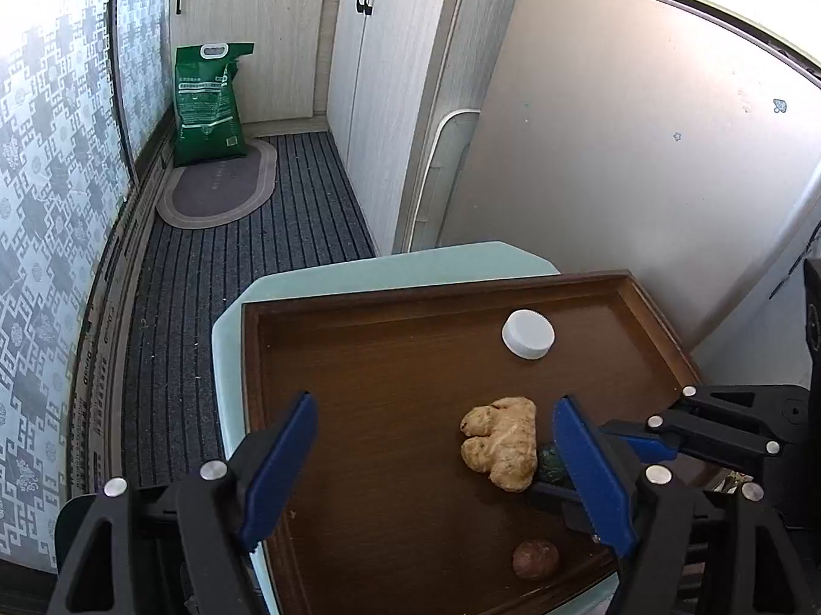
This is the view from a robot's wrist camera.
Reading the photo as a north-up map, which of the green sack or the white lid would you reach first when walking in from its northern edge?
1: the white lid
2: the green sack
-> 2
In a coordinate system for this image where y increases upward, would the ginger root get a lower y value than the green sack?
1: yes
2: no
-> 1
If a detector's box slid from the white lid onto the green sack by mistake, did it slide left or right?
1: left
2: right
-> 1
To tow the green sack closer to the centre of the photo, which side of it should the rope be tied to, right or left?
1: left
2: right
-> 2
